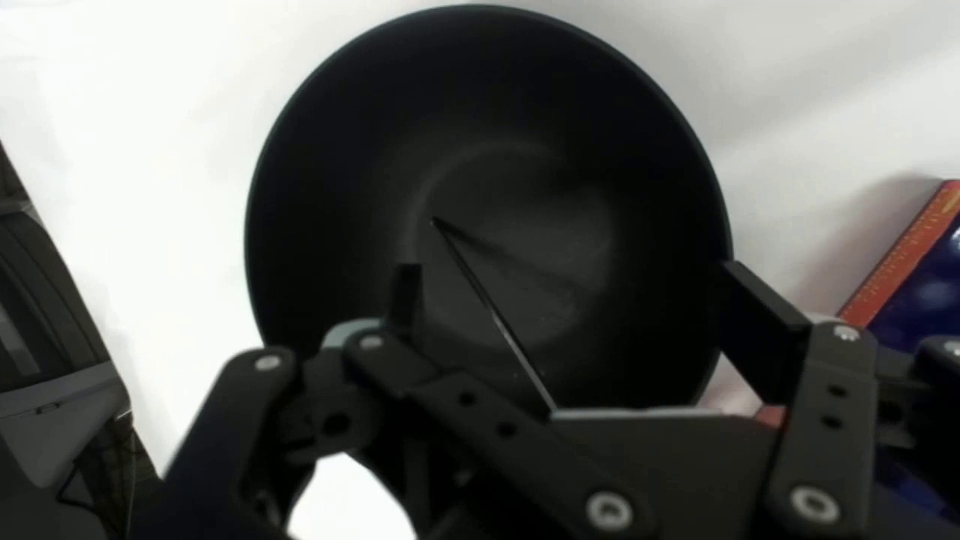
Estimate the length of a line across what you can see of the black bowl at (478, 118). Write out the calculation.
True span ≈ 18.2 cm
Edge pixels: (264, 149), (730, 255)
Span in pixels = √((730 - 264)² + (255 - 149)²) = 478 px
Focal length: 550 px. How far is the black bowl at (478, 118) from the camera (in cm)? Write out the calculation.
Distance = focal length · true span / span in pixels = 550 · 18.2 / 478 = 20.9 cm
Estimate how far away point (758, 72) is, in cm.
19.9
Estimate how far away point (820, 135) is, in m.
0.193
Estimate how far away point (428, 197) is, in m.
0.256
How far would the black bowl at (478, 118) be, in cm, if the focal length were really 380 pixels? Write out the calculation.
Distance = focal length · true span / span in pixels = 380 · 18.2 / 478 = 14.5 cm
